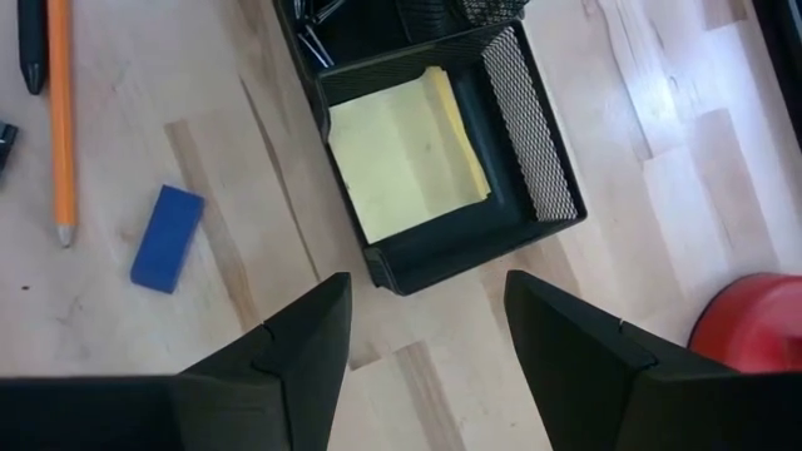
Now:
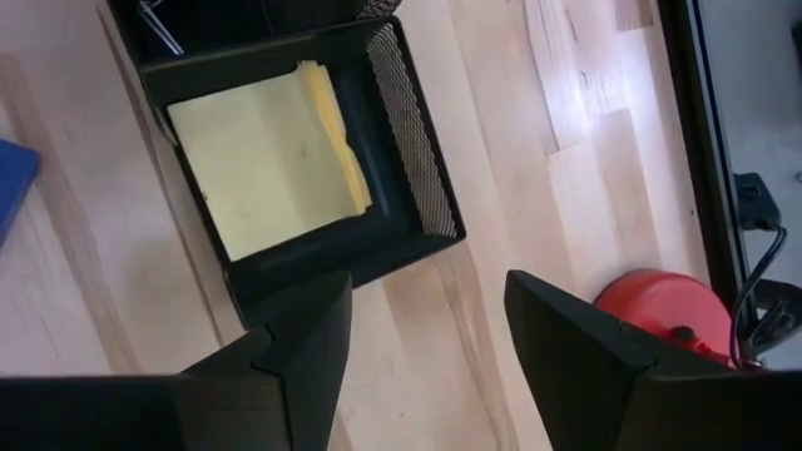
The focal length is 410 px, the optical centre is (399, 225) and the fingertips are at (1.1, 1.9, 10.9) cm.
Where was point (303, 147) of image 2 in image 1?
[428, 142]
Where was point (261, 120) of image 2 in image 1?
[393, 120]
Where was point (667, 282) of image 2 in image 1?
[788, 286]
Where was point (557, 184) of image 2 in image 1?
[653, 191]
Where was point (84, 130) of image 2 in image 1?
[235, 176]
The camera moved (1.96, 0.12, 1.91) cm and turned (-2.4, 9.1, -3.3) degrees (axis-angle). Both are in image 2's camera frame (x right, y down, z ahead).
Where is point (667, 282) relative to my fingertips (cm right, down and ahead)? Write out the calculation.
In image 1: (788, 286)
Lens distortion: small
With the camera's turn undone = (788, 286) rotated by (2.4, -9.1, 3.3) degrees = (675, 280)
Disparity in x = 675 - 667 = 8 px, too small to triangulate
Depth: about 28.1 cm
Right of the camera: about 18.6 cm
Down from the camera: about 4.0 cm
From the fingertips = (right, down, depth) - fingertips = (18.6, 4.0, 28.1) - (1.1, 1.9, 10.9) = (17.5, 2.1, 17.2) cm
Would the fingertips close on that exact spot? no
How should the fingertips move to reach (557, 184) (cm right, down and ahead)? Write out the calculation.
In image 1: (653, 191)
Lens distortion: small, but the point shifts too little to triangulate reliably
Depth: about 27.2 cm
Right of the camera = (x - centre x) * depth / focal length = (557 - 399) * 27.2 / 410 = 10.5 cm
Down from the camera = (y - centre y) * depth / focal length = (184 - 225) * 27.2 / 410 = -2.7 cm
From the fingertips = (right, down, depth) - fingertips = (10.5, -2.7, 27.2) - (1.1, 1.9, 10.9) = (9.4, -4.6, 16.3) cm
Would the fingertips close on that exact spot? no
